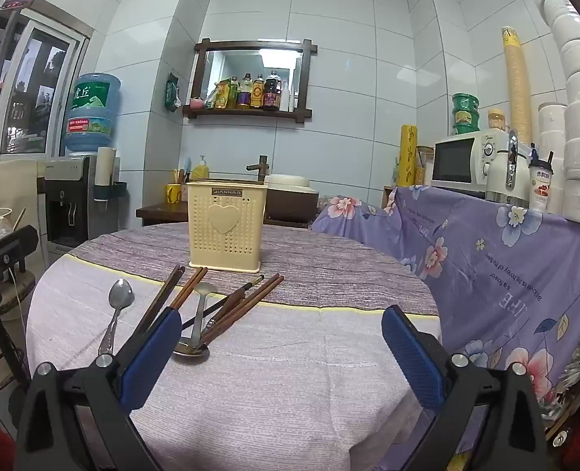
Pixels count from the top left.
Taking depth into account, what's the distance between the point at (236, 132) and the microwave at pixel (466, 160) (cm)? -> 123.6
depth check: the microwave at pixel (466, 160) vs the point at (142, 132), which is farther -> point at (142, 132)
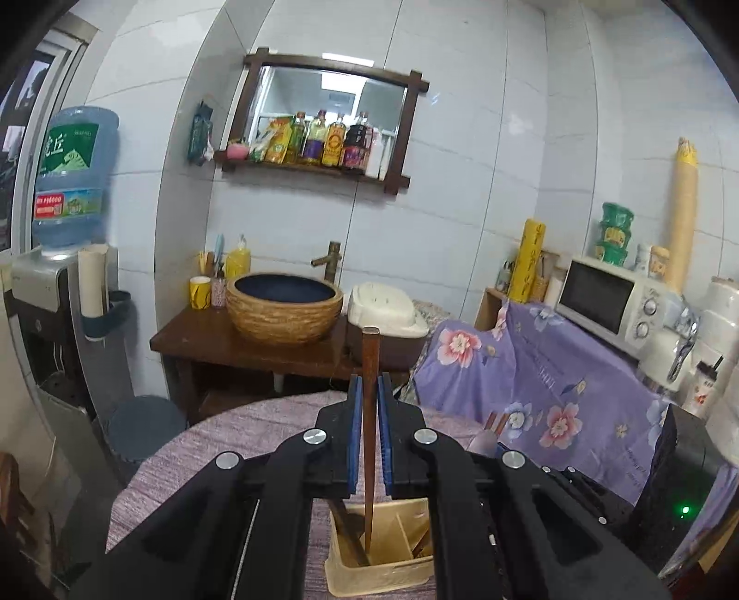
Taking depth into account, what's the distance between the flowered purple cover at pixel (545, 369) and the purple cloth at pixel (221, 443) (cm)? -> 98.6
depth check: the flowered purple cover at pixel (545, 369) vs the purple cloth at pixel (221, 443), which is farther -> flowered purple cover
